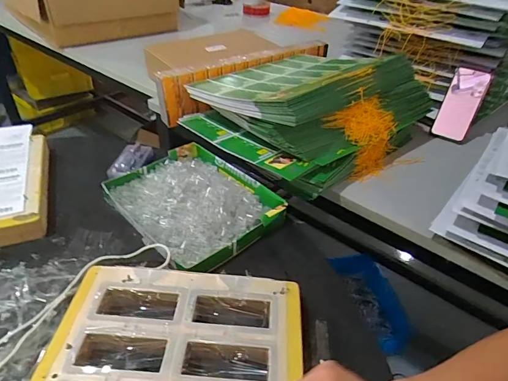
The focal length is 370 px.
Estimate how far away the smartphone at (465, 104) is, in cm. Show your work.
Edges: (475, 70), (446, 138)
Real size parallel to the image plane: about 17.1 cm
Apparent size = sqrt((475 - 446)^2 + (138 - 70)^2) = 74 px
Depth = focal length * real size / apparent size = 370 * 17.1 / 74 = 85.5 cm
